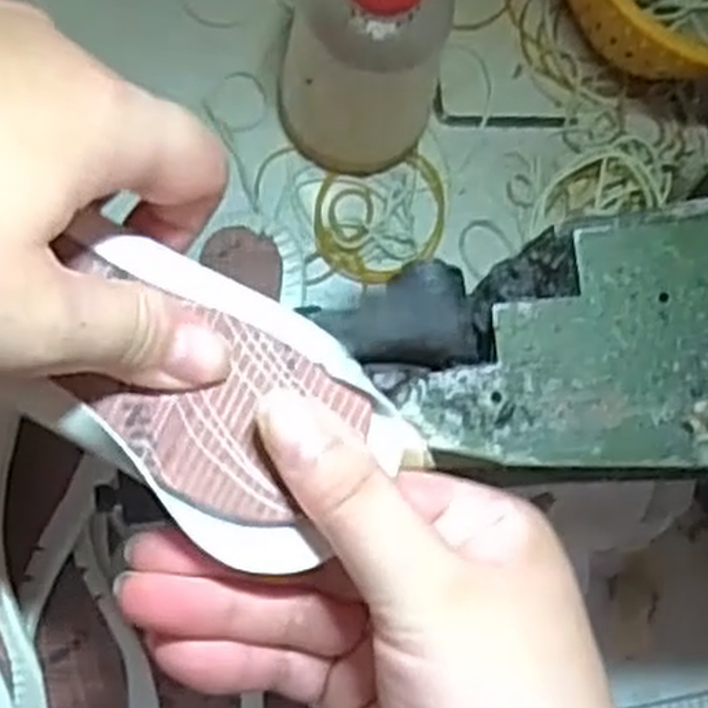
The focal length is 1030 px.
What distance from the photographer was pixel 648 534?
45.1cm

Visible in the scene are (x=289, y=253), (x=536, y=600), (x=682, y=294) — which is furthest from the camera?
(x=289, y=253)

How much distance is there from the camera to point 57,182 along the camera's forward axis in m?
0.20

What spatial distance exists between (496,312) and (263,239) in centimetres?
18.8

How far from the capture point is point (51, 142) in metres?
0.20

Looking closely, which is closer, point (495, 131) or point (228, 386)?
point (228, 386)

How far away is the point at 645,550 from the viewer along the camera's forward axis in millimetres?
451

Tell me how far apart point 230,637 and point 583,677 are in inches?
3.29

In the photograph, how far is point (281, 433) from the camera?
23.5cm

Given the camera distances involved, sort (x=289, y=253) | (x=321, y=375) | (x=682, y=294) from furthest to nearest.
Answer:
(x=289, y=253) → (x=682, y=294) → (x=321, y=375)

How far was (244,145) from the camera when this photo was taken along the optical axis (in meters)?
0.46

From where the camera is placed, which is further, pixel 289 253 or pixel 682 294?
pixel 289 253

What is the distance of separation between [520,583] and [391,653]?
34 millimetres

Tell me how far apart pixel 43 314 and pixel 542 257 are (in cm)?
15.6

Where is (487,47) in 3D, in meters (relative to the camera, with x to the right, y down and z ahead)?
(0.060, -0.136, 0.480)

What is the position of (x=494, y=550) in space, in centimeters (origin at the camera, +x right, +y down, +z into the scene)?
(3.4, 4.7, 24.5)

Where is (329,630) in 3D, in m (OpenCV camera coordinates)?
(-0.006, 0.071, 0.257)

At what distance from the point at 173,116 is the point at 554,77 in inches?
11.43

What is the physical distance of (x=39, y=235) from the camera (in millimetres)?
194

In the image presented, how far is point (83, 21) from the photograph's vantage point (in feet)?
1.48

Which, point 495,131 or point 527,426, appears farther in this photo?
point 495,131

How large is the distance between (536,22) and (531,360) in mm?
262

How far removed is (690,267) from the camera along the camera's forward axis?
0.923 feet
